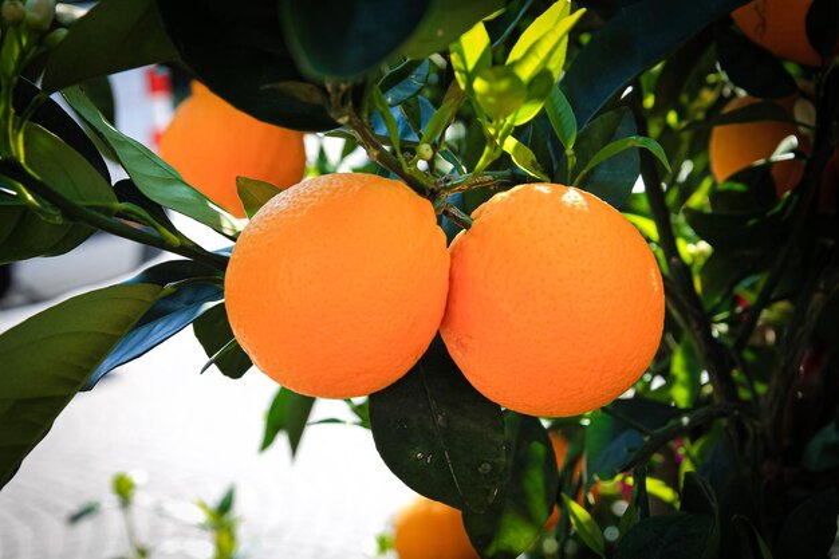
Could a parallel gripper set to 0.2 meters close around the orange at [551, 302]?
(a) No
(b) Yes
(b)

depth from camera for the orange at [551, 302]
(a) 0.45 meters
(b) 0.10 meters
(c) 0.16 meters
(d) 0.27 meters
(a)

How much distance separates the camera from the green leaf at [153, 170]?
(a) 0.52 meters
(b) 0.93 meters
(a)

